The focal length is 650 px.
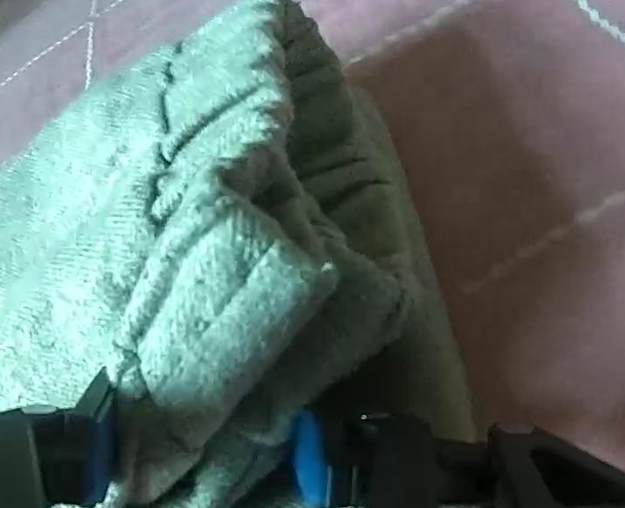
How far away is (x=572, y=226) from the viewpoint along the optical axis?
0.571ft

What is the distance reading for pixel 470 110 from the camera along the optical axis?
0.228 m

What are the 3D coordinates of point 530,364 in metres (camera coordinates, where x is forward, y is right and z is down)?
(0.155, 0.054, 0.027)

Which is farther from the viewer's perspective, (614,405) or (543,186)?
(543,186)

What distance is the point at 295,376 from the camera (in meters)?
0.127

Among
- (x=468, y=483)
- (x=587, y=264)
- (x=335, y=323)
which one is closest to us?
(x=468, y=483)

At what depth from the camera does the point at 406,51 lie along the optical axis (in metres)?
0.276

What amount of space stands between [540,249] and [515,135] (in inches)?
1.94

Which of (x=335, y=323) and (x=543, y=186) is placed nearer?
(x=335, y=323)

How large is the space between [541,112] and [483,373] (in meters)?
0.098

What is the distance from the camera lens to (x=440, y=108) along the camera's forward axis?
0.237 metres

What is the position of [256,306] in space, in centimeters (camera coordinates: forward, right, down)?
(11.5, -1.0, 0.9)

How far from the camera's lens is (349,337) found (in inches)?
5.07

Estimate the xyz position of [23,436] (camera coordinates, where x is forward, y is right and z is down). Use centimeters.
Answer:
(8.3, -3.9, 2.6)

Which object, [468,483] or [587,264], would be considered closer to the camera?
[468,483]

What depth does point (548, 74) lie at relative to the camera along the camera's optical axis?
0.220 m

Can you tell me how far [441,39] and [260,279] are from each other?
18.9 cm

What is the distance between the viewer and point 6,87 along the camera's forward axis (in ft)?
1.881

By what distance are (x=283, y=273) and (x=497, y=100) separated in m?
0.141

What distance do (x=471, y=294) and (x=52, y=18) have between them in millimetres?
648

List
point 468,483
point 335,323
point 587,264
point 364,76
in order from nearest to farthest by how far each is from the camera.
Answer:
point 468,483 → point 335,323 → point 587,264 → point 364,76

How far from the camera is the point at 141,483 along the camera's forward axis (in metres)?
0.118
